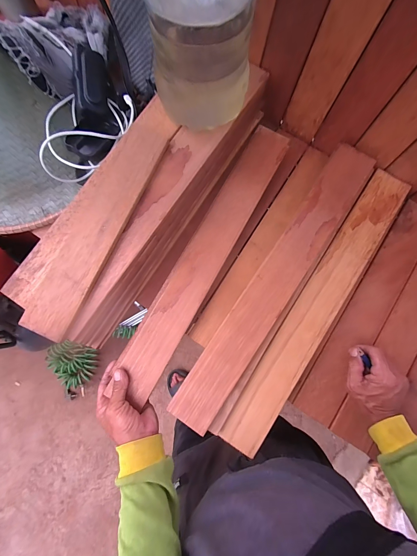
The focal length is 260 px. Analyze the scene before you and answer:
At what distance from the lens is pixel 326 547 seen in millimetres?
210

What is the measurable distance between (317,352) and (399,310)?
6.27 inches

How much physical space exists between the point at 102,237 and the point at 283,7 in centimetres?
39.5

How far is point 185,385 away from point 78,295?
0.197 metres

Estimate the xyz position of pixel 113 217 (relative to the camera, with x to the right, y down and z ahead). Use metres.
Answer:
(-0.135, -0.087, 0.371)

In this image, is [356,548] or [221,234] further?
[221,234]

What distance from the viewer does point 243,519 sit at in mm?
272

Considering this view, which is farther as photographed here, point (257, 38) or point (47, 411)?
point (47, 411)

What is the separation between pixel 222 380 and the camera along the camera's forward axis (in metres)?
0.382

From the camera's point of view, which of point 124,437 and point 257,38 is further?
point 257,38

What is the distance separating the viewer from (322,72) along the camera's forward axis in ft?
1.273

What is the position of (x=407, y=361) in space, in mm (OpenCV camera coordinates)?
(325, 137, 427)

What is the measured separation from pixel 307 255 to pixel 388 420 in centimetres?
26.1

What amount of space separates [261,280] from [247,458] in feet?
0.863

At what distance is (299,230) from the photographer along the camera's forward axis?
0.419m

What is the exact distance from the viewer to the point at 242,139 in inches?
18.97

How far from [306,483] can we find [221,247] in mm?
334

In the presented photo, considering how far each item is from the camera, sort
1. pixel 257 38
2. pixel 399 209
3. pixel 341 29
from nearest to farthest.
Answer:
pixel 341 29
pixel 257 38
pixel 399 209

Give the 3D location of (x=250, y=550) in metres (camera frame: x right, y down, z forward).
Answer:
(0.037, 0.243, 0.232)

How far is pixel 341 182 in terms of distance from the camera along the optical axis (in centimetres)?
42.9

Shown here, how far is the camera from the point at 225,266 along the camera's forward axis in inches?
17.58

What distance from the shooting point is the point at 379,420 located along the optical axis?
0.372 meters

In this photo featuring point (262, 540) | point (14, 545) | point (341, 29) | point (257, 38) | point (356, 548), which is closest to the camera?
point (356, 548)
